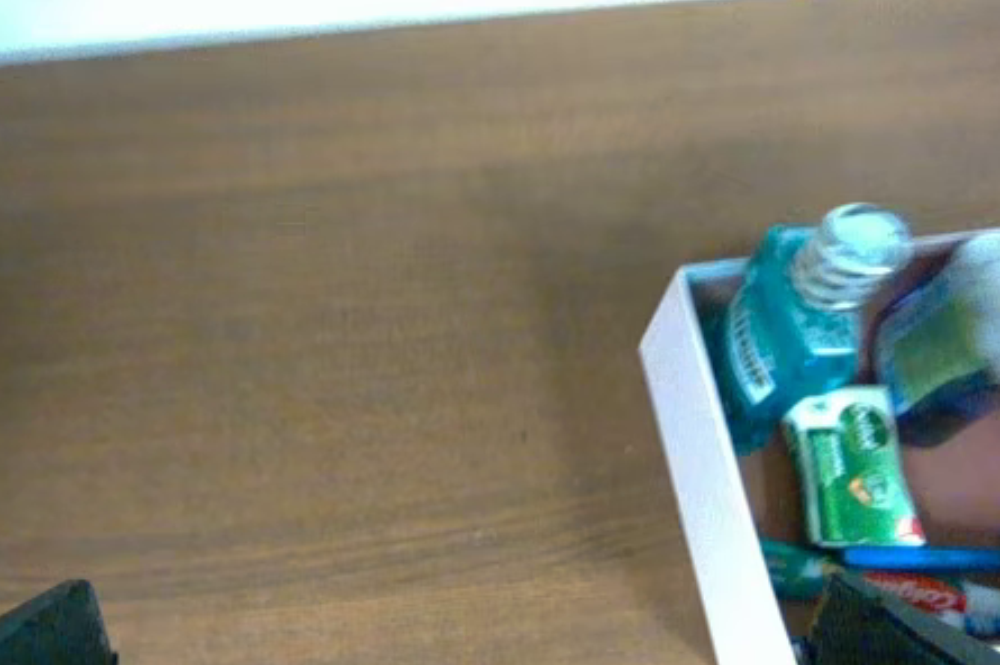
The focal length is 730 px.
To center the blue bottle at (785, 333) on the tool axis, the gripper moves 13.7cm to the right and 5.5cm down.
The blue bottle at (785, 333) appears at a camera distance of 31.1cm.
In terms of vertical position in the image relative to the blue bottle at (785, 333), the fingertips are further down.
